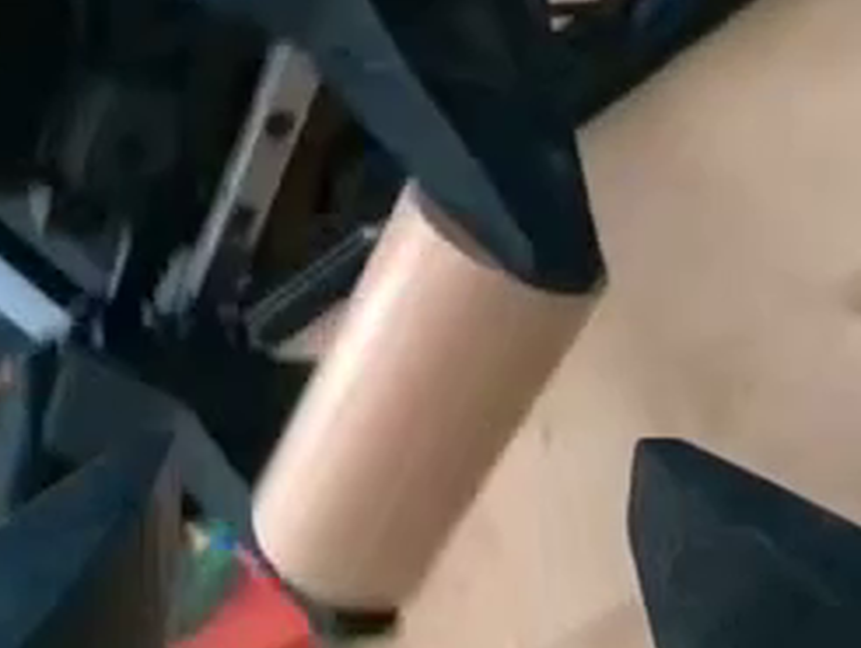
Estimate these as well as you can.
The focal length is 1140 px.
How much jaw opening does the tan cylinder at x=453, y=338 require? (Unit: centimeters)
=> Around 3 cm.
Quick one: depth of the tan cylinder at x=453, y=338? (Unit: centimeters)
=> Around 15 cm.
